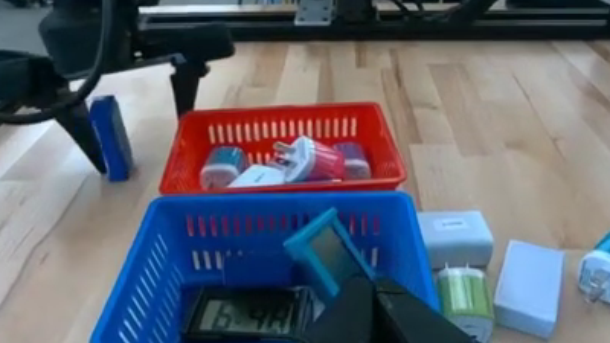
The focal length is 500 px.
point (517, 288) camera distance (cm):
27.7
measured distance point (450, 232) to point (19, 282) (cm):
28.0
estimated depth of point (19, 282) (cm):
32.1
depth to point (450, 232) (cm):
30.9
point (500, 101) or point (532, 331) farther away:
point (500, 101)
point (339, 252)/point (229, 81) closer to camera:
point (339, 252)
direct distance point (500, 101)–point (339, 252) (cm):
32.2
